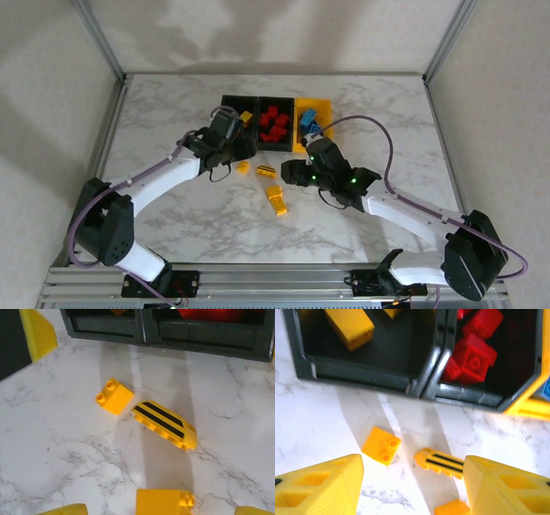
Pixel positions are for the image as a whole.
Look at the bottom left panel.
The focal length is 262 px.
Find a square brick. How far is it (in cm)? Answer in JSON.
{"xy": [163, 509], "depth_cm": 20.7}
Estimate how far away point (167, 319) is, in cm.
24.1
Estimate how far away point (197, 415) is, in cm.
25.2
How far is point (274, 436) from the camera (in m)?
0.217
